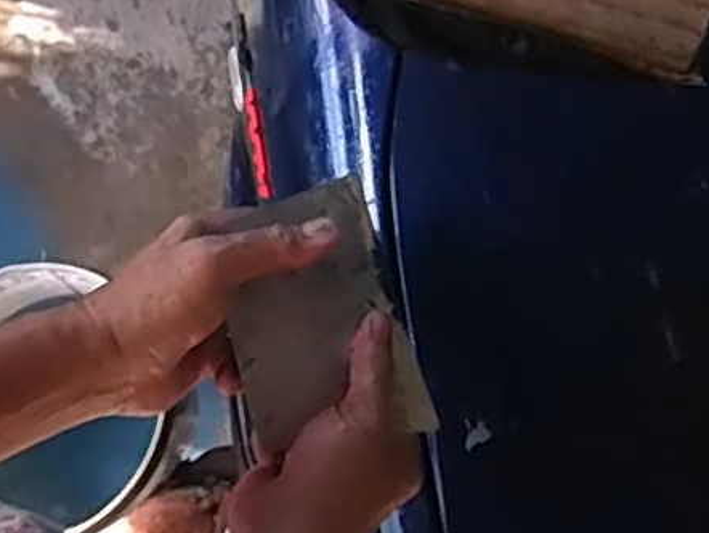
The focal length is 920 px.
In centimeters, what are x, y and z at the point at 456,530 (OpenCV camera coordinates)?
(6.3, 16.1, 58.3)

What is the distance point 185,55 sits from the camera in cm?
205.3

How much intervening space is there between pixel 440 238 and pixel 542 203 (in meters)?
0.068

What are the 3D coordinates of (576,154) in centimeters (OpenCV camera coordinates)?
(13.9, -7.0, 57.0)

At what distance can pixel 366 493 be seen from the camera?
44.3cm

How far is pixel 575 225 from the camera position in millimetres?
565

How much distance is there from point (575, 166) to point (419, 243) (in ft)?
0.356

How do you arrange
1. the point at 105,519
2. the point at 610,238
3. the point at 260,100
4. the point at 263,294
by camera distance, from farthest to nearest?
1. the point at 105,519
2. the point at 260,100
3. the point at 610,238
4. the point at 263,294

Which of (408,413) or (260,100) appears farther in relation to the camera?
(260,100)

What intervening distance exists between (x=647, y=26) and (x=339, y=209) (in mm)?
259

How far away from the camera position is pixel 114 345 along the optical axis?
0.429m

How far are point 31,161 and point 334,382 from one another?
1.737m

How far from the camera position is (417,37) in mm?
607

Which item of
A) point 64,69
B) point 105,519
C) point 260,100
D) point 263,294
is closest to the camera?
point 263,294

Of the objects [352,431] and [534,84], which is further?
[534,84]

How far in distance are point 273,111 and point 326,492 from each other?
357 mm

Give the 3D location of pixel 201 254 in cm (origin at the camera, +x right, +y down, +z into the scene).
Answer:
(-7.1, -0.6, 43.1)

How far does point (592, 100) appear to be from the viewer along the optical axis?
57.8cm

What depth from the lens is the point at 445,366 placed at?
57.7cm

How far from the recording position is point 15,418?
0.412 m

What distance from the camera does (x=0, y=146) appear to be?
2.033 metres

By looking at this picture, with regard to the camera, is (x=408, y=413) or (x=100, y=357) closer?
(x=100, y=357)

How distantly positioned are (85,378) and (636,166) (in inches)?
13.59
